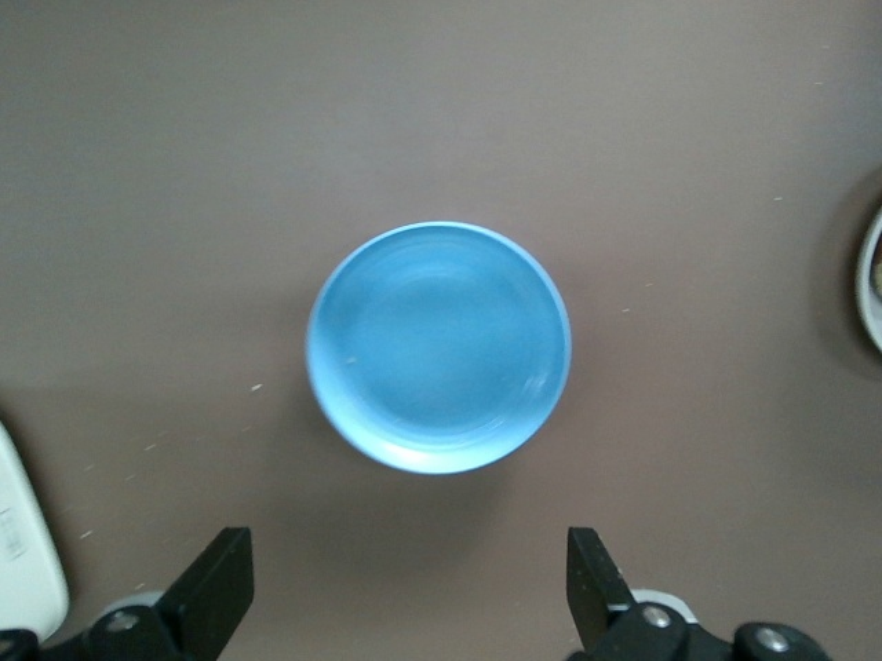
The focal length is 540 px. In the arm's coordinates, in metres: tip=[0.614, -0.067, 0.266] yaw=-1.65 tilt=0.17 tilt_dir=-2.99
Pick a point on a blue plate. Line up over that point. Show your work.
Blue plate: pixel (438, 347)
Going straight down, the gripper lands at: (418, 329)
Error right in the image: about 0.015 m
Error up in the image: about -0.015 m
Image right, in the arm's axes = (cos(yaw), sin(yaw)) = (cos(-1.65), sin(-1.65)) = (-0.079, -0.997)
Image up, in the arm's axes = (-sin(yaw), cos(yaw)) = (0.997, -0.079)
Move = error right * image right + error up * image up = 0.015 * (-0.079, -0.997) + (-0.015) * (0.997, -0.079) = (-0.016, -0.014) m
New position = tip + move = (0.614, -0.067) + (-0.016, -0.014) = (0.598, -0.081) m
Distance to move = sqrt((-0.016)^2 + (-0.014)^2) = 0.021 m
Already lined up (within 0.02 m)? 0.021 >= 0.02, so no
